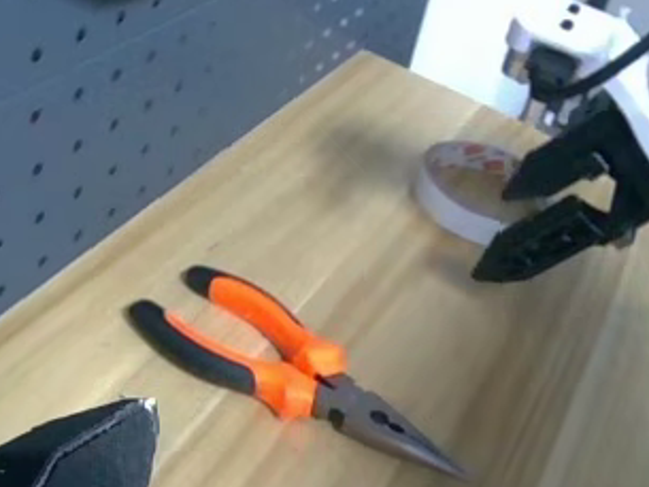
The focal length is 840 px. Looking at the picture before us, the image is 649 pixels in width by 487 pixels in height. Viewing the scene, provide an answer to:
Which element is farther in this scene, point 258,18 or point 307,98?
point 307,98

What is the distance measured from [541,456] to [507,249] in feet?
0.389

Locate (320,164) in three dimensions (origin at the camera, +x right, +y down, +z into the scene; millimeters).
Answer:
(-2, -46, 510)

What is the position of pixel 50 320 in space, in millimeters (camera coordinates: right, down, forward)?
(-118, 34, 366)

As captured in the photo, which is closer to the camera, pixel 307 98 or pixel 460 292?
pixel 460 292

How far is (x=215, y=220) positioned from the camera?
1.461 feet

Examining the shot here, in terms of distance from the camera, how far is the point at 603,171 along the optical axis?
41.9 centimetres

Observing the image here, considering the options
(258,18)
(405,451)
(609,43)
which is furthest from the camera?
(258,18)

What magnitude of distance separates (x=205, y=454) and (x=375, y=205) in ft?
0.682

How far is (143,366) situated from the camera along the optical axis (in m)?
0.357

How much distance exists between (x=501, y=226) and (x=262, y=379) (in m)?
0.189

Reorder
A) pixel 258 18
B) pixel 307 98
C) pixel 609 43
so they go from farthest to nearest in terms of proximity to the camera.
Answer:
pixel 307 98 → pixel 258 18 → pixel 609 43

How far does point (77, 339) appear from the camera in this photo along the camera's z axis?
0.361m

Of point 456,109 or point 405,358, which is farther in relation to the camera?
point 456,109

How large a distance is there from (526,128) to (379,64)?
116 millimetres

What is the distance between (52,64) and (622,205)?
26.5cm

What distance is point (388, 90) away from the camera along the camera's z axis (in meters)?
0.603

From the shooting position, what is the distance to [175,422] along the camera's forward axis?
33.8cm

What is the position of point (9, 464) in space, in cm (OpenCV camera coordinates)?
(-2.9, 2.0, 7.7)

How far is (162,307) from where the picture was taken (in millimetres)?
386

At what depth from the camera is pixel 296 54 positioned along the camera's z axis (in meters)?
0.531

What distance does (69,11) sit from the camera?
32.2 centimetres

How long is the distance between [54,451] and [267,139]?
0.446m
